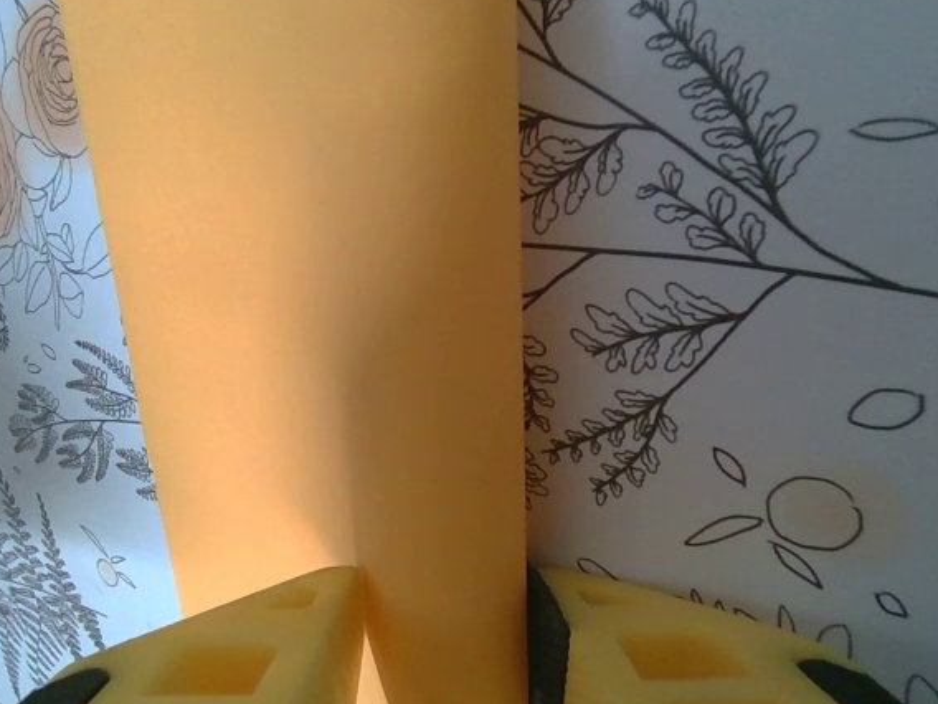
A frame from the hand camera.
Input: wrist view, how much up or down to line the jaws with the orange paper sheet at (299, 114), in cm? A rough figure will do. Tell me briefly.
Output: That's 6 cm up, gripper frame.
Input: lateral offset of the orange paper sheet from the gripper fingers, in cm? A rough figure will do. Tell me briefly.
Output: About 2 cm to the left, I think.
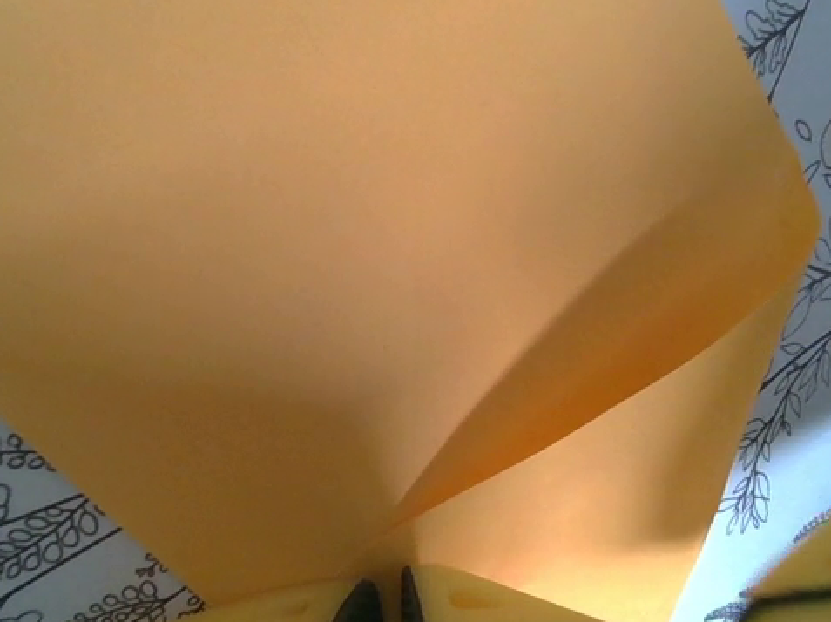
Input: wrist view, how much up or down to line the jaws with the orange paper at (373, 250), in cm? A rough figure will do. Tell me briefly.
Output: That's 5 cm up, gripper frame.
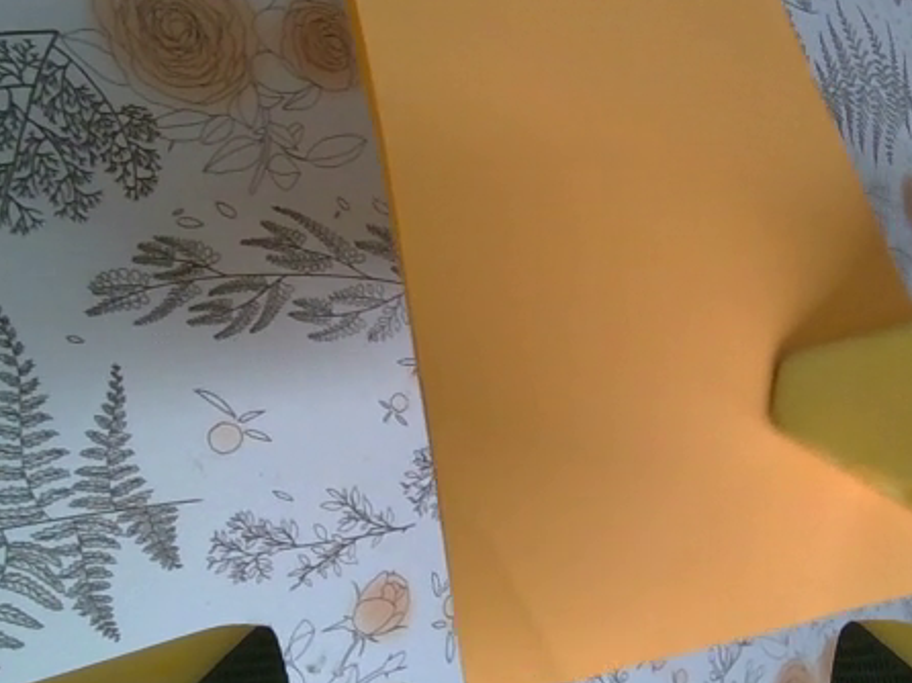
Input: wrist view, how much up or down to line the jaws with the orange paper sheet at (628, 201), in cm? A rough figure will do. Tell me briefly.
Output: That's 4 cm up, gripper frame.
